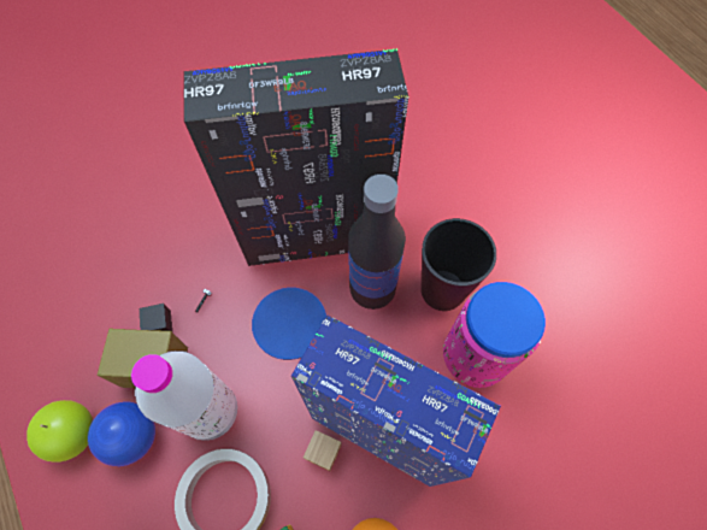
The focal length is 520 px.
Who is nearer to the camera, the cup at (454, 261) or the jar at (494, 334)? The jar.
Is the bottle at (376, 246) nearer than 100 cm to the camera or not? Yes.
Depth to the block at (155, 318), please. Approximately 62.3 cm.
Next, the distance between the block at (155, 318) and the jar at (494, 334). Approximately 39.3 cm.
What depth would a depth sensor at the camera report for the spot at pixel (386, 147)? Approximately 49.3 cm.
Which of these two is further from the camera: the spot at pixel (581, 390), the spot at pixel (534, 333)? The spot at pixel (581, 390).
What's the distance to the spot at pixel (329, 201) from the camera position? Approximately 56.6 cm.
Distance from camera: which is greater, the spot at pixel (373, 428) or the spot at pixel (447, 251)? The spot at pixel (447, 251).
